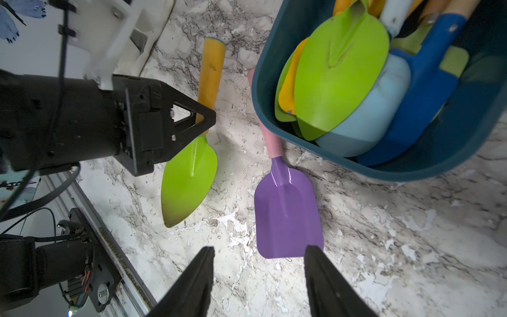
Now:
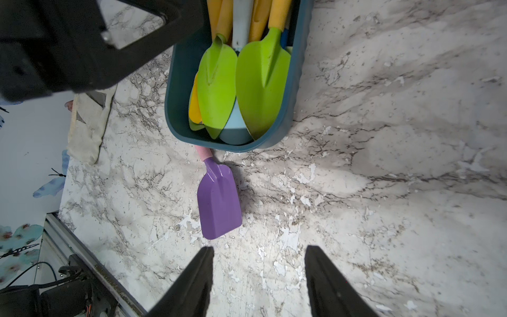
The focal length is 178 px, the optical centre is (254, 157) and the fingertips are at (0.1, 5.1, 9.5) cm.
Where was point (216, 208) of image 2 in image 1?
[276, 220]
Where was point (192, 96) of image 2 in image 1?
[287, 72]
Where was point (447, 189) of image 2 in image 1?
out of view
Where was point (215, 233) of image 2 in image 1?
[273, 252]
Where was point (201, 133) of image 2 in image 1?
[285, 126]
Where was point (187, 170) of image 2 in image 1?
[241, 160]
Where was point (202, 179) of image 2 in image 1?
[263, 178]
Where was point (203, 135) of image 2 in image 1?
[287, 129]
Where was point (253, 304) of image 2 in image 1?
out of view
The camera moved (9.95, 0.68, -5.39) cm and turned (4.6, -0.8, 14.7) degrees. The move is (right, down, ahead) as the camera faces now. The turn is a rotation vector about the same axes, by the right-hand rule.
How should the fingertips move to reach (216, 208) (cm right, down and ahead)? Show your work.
In image 1: (276, 220)
Lens distortion: small
Corrected for the turn = (276, 220) rotated by (-4.6, 0.8, -14.7) degrees = (297, 228)
Parallax in x = 297 - 216 = 81 px
Pixels from centre = 297 - 254 = 43 px
Depth = (focal length * move right - pixels from centre * move ahead) / parallax = (178 * 9.95 - 43 * (-5.39)) / 81 = (1771.1 - (-231.77)) / 81 = 2002.87 / 81 = 24.7 cm
Right of the camera: about -5.2 cm
Down from the camera: about 6.6 cm
From the fingertips = (right, down, depth) - fingertips = (-5.2, 6.6, 24.7) - (0.1, 5.1, 9.5) = (-5.3, 1.5, 15.2) cm
Between the fingers? no
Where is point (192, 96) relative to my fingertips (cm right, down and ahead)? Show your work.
In image 1: (287, 72)
Lens distortion: small
Corrected for the turn = (287, 72) rotated by (-4.6, 0.8, -14.7) degrees = (268, 83)
Parallax in x = 268 - 192 = 76 px
Pixels from centre = 268 - 254 = 14 px
Depth = (focal length * move right - pixels from centre * move ahead) / parallax = (178 * 9.95 - 14 * (-5.39)) / 76 = (1771.1 - (-75.46)) / 76 = 1846.56 / 76 = 24.3 cm
Right of the camera: about -8.5 cm
Down from the camera: about -7.7 cm
From the fingertips = (right, down, depth) - fingertips = (-8.5, -7.7, 24.3) - (0.1, 5.1, 9.5) = (-8.6, -12.8, 14.8) cm
Between the fingers? no
